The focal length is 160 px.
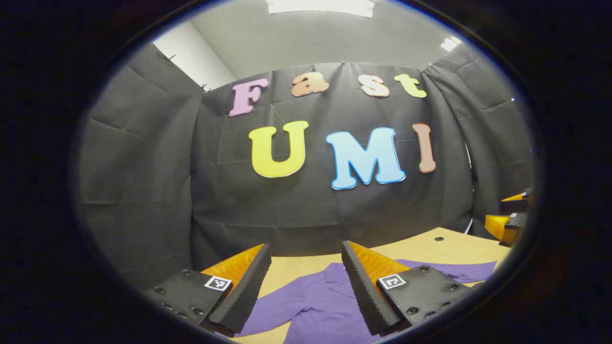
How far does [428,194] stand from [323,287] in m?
0.760

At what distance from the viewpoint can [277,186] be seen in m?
0.743

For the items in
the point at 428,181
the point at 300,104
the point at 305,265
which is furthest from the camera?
the point at 300,104

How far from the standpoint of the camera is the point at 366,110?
748mm

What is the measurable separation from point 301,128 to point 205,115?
827mm

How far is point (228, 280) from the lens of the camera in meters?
0.077

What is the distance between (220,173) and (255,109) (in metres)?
0.505

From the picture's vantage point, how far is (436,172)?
653 millimetres

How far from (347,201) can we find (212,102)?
1302 millimetres

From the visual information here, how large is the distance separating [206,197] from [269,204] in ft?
1.440

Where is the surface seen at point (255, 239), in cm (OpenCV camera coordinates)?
(-26.9, 38.6, 71.9)

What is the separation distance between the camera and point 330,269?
17.91 inches

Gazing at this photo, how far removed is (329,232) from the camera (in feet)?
2.214

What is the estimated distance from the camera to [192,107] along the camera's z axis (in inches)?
35.30

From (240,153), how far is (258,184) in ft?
0.805

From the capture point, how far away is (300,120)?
805 mm

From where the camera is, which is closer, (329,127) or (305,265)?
(305,265)

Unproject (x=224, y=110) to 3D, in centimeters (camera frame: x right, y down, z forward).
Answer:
(-60.4, -54.5, 92.1)

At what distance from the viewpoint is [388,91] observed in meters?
0.738

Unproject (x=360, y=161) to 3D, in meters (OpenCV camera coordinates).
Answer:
(0.261, -0.076, 0.687)

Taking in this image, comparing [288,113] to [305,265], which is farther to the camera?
[288,113]

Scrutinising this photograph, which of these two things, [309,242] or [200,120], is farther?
[200,120]

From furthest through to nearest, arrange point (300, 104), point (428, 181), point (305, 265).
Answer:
point (300, 104) → point (428, 181) → point (305, 265)
